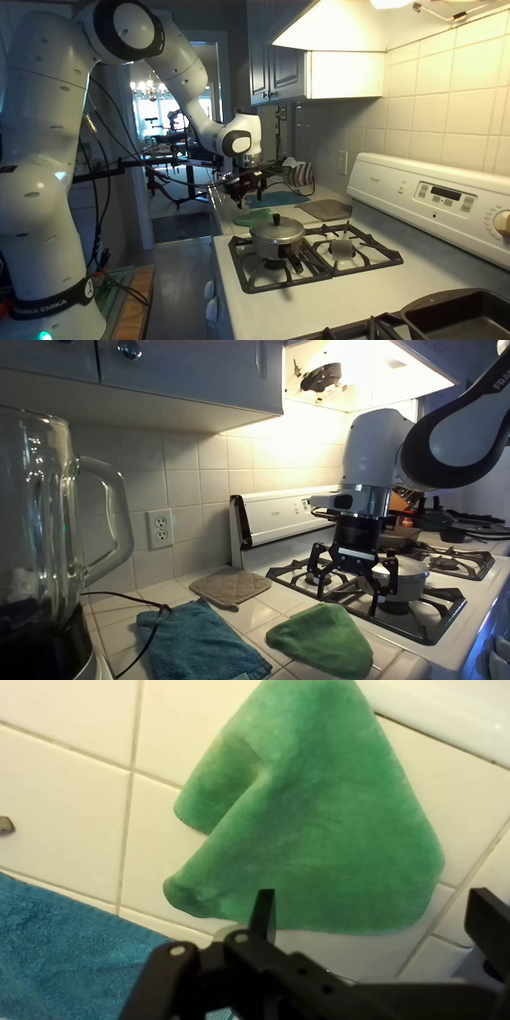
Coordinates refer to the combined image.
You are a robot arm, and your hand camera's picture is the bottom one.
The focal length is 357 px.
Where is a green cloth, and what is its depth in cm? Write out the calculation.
Location: (313, 826)
Edge pixels: (180, 794), (424, 812)
Span in pixels = √((424 - 180)² + (812 - 794)²) = 245 px
Actual span ≈ 14.5 cm
Distance from the camera = focal length · actual span / span in pixels = 357 · 14.5 / 245 = 21.1 cm
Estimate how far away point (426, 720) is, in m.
0.196
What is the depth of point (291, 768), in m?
0.179
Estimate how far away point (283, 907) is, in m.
0.252
